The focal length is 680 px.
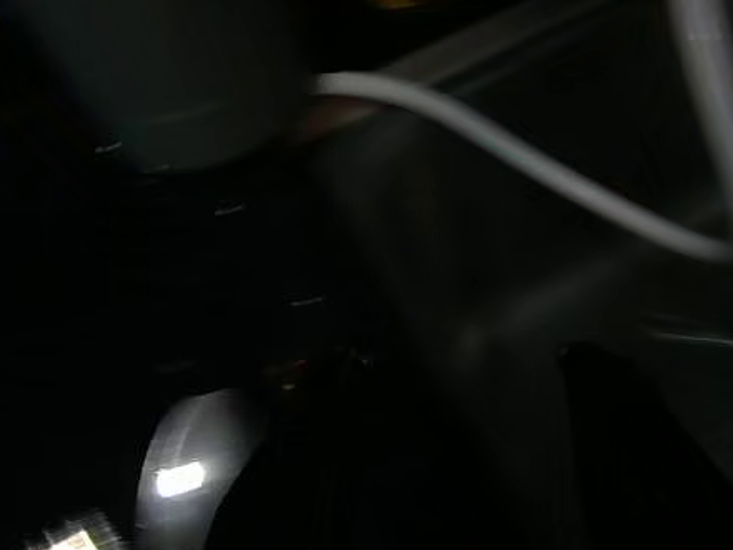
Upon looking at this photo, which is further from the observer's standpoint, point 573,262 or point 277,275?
point 573,262

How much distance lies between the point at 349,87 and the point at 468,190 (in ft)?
0.278

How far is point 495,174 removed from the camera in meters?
0.364

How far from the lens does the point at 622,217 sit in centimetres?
33.1

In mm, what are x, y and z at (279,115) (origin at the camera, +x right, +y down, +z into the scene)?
(-37, -69, 298)

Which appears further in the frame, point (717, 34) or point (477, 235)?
point (477, 235)

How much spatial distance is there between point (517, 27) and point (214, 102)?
6.41 inches

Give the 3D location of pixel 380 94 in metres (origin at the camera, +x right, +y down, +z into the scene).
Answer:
(0.007, -0.087, 0.327)

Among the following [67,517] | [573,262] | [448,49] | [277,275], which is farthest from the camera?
[573,262]

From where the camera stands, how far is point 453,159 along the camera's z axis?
348 millimetres

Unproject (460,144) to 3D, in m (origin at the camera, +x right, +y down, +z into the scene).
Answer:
(0.048, -0.067, 0.346)

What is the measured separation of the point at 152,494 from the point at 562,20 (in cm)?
29.7

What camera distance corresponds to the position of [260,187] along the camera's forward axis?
11.14 inches

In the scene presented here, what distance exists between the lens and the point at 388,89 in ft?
1.072

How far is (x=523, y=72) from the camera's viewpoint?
1.140ft

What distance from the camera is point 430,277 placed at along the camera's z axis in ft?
1.188

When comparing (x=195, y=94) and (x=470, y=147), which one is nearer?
(x=195, y=94)

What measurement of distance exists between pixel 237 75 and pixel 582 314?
271 mm

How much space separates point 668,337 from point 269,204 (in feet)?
0.930

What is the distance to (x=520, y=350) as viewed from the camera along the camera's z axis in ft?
1.399

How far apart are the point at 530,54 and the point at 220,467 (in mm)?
267

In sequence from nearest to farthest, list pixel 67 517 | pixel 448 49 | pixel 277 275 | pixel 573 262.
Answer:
pixel 67 517 → pixel 277 275 → pixel 448 49 → pixel 573 262

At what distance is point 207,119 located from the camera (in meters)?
0.282
